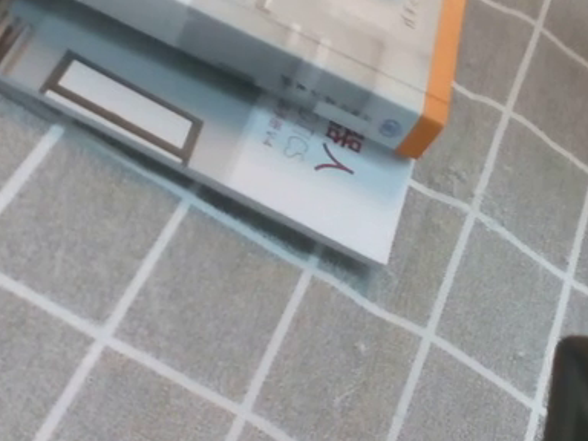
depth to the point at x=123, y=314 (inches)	8.9
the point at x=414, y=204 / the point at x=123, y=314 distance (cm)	9.9
